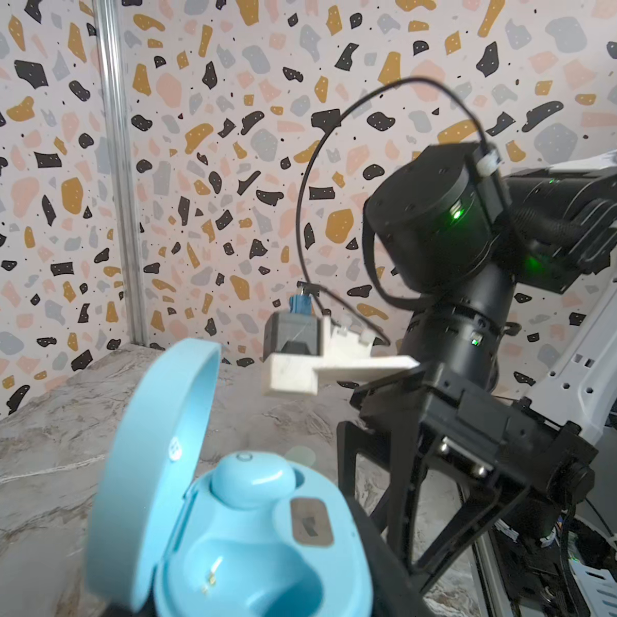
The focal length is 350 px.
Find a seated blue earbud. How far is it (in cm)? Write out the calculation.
Position in the image: (254, 480)
Opposite edges: (211, 480), (295, 480)
Size in pixels = 295 - 211 = 84 px
Physical size: about 2.0 cm
Distance from the camera = focal length * physical size / size in pixels = 350 * 2.0 / 84 = 8.3 cm
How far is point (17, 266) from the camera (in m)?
0.592
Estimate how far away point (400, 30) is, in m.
0.569
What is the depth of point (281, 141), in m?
0.671
